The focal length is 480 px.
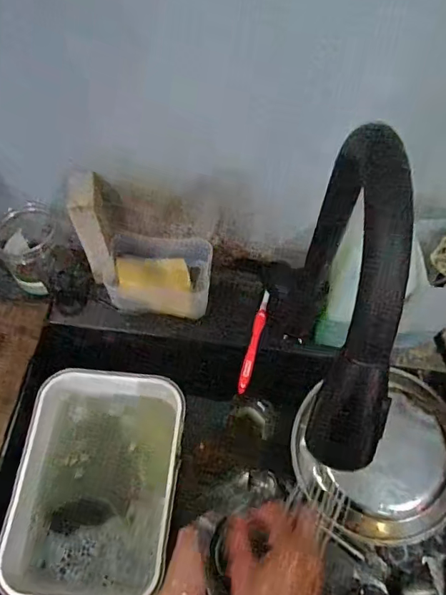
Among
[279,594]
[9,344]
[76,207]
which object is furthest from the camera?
[9,344]

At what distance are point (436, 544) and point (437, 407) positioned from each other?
27.1 centimetres

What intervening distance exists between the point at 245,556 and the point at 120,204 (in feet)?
1.446

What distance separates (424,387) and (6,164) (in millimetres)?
638

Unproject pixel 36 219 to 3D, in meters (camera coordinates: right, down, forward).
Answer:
(-0.269, -0.111, 0.687)

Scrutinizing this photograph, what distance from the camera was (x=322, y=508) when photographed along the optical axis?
0.455 meters

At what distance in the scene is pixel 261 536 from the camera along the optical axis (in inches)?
17.83

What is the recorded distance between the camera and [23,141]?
669mm

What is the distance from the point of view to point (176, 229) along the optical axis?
65.7cm

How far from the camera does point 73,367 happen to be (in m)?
0.642

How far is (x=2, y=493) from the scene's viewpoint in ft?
1.832

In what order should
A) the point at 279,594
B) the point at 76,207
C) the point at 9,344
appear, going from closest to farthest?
the point at 279,594
the point at 76,207
the point at 9,344

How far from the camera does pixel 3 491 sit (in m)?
0.561

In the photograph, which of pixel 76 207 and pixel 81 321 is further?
pixel 81 321

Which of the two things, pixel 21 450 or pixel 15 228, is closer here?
pixel 21 450

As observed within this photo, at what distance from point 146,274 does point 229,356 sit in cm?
16.6

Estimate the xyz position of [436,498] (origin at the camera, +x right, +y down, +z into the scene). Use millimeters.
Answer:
(256, 243, 580)

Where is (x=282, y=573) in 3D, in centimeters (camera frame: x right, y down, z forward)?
(5.5, 25.5, 43.3)

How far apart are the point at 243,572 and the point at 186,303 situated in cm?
35.4

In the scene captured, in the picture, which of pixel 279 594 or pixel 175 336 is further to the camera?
pixel 175 336

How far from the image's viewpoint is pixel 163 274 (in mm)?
669

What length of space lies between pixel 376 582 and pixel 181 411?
39.7 cm

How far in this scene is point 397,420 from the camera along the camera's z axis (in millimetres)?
601
